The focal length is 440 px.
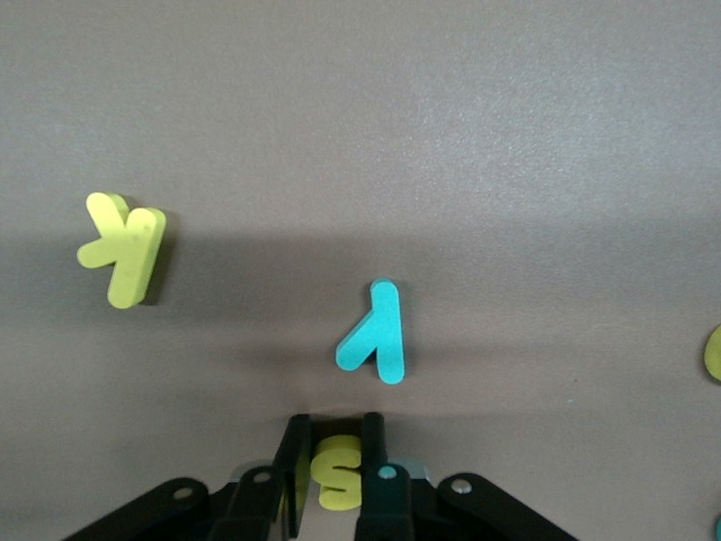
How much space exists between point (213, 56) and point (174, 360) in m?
0.10

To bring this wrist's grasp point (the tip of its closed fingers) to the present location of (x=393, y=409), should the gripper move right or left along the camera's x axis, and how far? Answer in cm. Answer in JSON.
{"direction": "right", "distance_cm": 2.1}

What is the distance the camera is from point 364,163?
0.468 feet

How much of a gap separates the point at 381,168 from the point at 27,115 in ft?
0.37

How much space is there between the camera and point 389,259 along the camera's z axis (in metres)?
0.15

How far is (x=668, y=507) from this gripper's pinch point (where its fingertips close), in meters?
0.13

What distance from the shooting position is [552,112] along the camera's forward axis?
0.14 metres

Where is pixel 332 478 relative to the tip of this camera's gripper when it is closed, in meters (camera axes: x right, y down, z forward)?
(0.000, 0.008, -0.014)

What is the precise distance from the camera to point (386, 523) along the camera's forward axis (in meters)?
0.09

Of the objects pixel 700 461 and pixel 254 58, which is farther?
pixel 700 461

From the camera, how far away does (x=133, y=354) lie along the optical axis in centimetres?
15.0

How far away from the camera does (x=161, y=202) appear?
0.467 ft

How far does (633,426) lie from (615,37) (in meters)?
0.14

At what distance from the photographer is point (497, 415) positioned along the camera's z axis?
0.16m

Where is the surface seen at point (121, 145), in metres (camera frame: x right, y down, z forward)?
(-0.078, -0.042, 0.139)

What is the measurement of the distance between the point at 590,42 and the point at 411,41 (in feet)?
0.19

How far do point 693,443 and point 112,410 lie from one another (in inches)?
8.40

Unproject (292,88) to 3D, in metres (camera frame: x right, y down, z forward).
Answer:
(-0.023, -0.059, 0.138)

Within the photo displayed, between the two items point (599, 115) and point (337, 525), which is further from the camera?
point (337, 525)

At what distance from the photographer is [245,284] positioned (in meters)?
0.15

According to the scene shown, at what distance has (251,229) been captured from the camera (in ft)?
0.47

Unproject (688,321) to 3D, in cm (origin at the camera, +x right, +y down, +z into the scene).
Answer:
(11.6, 1.7, 15.5)

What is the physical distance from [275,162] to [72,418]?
0.12m

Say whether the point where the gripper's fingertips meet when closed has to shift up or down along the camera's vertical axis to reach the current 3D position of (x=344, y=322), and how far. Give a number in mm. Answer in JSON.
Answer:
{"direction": "up", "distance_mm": 46}

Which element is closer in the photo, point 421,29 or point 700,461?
point 421,29
